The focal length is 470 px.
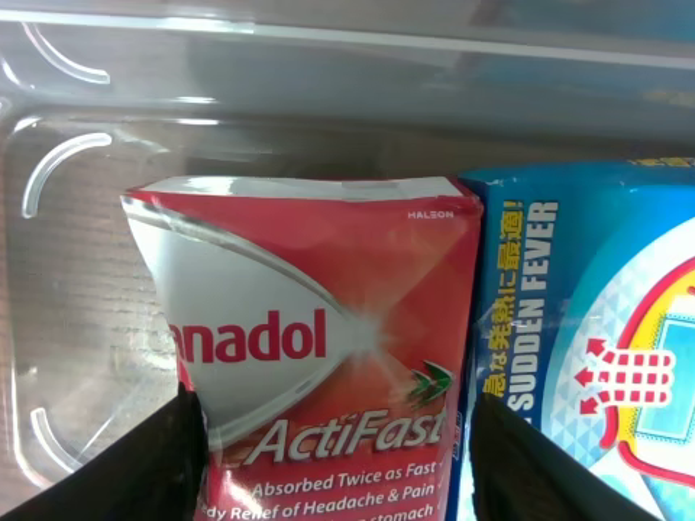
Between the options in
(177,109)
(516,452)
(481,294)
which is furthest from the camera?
(177,109)

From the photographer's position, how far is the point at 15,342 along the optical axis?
128mm

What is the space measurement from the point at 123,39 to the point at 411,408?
11.3cm

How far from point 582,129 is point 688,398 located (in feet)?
0.23

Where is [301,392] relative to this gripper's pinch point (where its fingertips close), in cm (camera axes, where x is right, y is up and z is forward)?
(-0.6, 1.0, -0.7)

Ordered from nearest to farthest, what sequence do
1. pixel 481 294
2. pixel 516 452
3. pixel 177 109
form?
1. pixel 516 452
2. pixel 481 294
3. pixel 177 109

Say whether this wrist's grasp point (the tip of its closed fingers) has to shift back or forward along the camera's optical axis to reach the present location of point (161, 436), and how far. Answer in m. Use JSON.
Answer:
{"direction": "back", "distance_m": 0.022}

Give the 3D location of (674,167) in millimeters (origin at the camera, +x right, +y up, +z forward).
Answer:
(71, 20, 103)

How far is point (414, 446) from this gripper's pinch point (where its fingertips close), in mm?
16

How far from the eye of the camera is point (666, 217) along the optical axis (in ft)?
0.33

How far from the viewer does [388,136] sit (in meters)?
0.12

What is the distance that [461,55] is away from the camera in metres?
0.12

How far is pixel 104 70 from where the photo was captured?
0.386 feet

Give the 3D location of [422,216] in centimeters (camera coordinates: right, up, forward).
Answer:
(1.4, 0.9, 9.1)

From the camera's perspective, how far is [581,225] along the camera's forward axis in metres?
0.10

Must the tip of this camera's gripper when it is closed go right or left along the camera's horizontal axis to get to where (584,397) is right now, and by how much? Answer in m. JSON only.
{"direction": "right", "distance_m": 0.056}

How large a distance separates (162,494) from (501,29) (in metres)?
0.13

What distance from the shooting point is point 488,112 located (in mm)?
124

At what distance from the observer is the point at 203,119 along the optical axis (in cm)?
12.1

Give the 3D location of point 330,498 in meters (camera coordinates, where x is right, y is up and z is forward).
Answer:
(-0.003, -0.047, 0.092)

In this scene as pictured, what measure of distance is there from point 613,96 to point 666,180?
0.04 m

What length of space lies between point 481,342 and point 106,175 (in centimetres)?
10.3

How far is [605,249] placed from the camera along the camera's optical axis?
3.98 inches

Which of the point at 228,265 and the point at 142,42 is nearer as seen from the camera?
the point at 228,265

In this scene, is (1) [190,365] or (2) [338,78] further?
(2) [338,78]

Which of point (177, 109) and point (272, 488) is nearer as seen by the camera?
point (272, 488)
